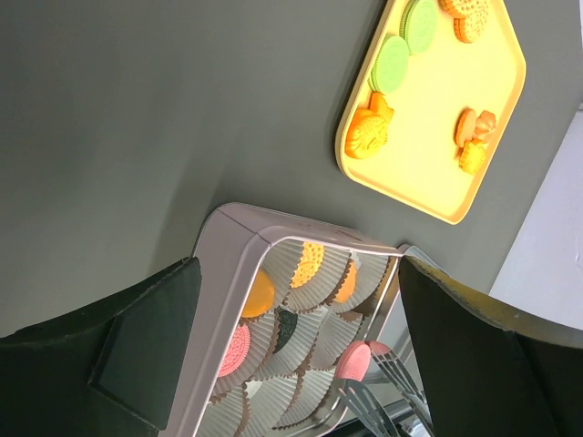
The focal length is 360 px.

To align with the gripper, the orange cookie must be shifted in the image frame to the left.
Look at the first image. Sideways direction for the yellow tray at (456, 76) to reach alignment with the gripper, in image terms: left.
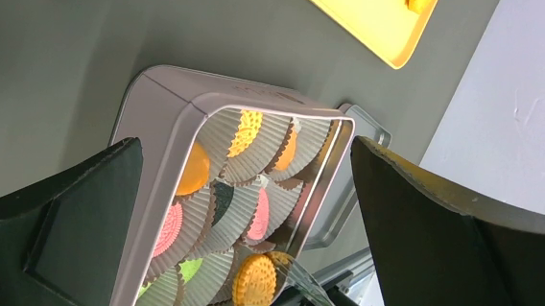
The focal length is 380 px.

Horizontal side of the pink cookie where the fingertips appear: left
